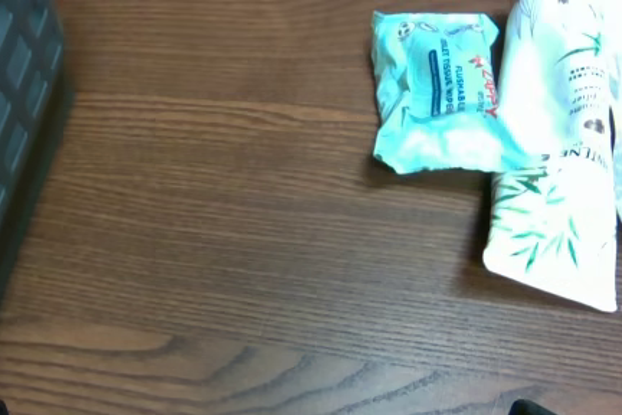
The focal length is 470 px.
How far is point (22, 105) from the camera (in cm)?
24.4
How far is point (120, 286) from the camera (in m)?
0.265
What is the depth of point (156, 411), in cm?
23.5
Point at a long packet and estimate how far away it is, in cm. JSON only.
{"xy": [550, 250], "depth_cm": 22.5}
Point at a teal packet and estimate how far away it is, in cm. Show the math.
Pixel: (441, 131)
Edges: (377, 94), (495, 90)
Apparent size = sqrt((495 - 377)^2 + (94 - 90)^2) = 118 px
Real size: about 6.8 cm
Depth = focal length * real size / apparent size = 470 * 6.8 / 118 = 27.1 cm
